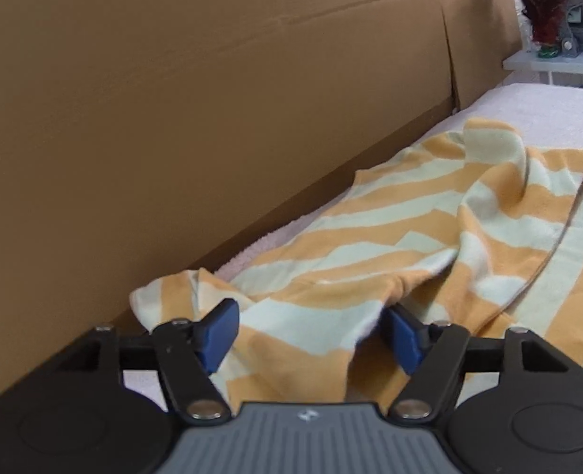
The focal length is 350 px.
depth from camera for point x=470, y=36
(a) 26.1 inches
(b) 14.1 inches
(b)
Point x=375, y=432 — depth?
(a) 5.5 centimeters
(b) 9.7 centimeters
(a)
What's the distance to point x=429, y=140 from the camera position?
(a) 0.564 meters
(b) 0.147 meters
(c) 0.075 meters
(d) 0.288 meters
(d)
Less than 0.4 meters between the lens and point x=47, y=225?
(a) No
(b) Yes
(b)
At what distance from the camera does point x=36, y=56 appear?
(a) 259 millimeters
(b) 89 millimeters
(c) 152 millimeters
(c)
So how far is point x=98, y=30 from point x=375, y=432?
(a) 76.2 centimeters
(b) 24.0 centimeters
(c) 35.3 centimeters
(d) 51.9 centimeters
(b)
